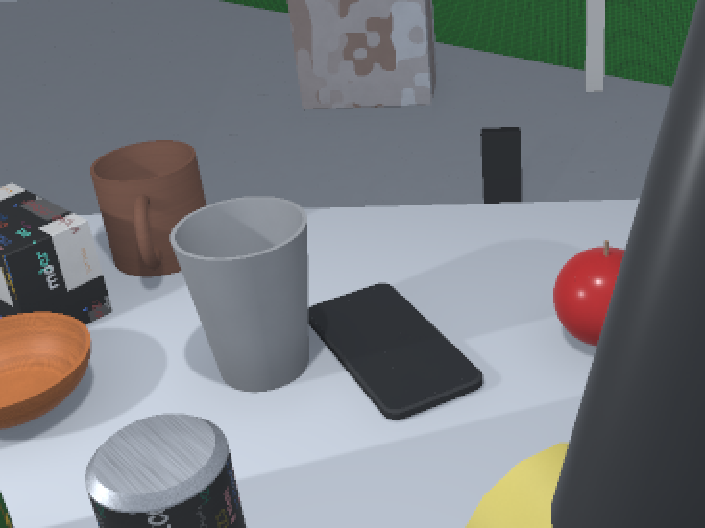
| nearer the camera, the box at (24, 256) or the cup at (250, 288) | The cup. |
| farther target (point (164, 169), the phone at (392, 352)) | Point (164, 169). |
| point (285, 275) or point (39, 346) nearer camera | Point (285, 275). |
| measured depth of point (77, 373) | 0.603 meters. |
